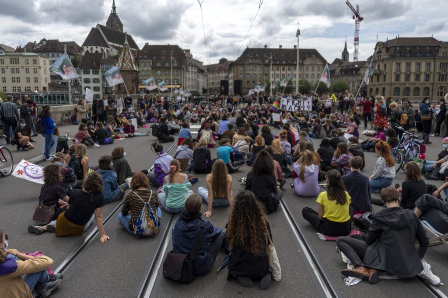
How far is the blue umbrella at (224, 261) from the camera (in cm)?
511.3
